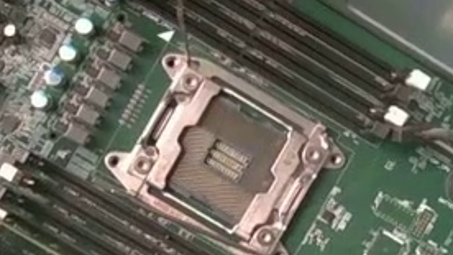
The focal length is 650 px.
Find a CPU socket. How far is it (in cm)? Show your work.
Pixel: (227, 160)
Edge pixels: (153, 119), (300, 203)
Size in pixels = √((300 − 153)² + (203 − 119)²) = 169 px
True size ≈ 8.3 cm
Depth = focal length × true size ÷ size in pixels = 650 × 8.3 ÷ 169 = 31.9 cm
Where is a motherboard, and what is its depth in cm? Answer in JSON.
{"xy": [153, 196], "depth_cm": 32.1}
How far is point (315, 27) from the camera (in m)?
0.319
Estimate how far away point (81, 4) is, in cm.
31.7
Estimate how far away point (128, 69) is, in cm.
31.7
